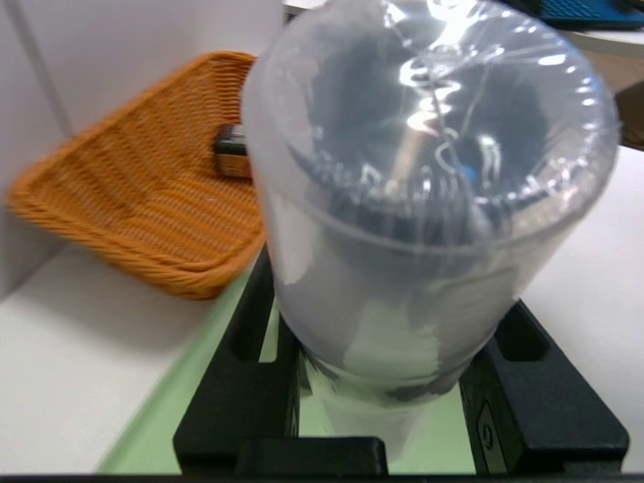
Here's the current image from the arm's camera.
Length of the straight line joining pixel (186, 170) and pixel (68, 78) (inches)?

Approximately 5.7 inches.

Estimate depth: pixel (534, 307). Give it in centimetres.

Approximately 38.3 centimetres.

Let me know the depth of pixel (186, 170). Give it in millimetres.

Approximately 471 millimetres.

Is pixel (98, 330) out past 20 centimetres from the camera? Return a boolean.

True

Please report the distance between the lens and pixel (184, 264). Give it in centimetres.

Approximately 28.7 centimetres.

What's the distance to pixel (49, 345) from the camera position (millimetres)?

Approximately 341 millimetres.

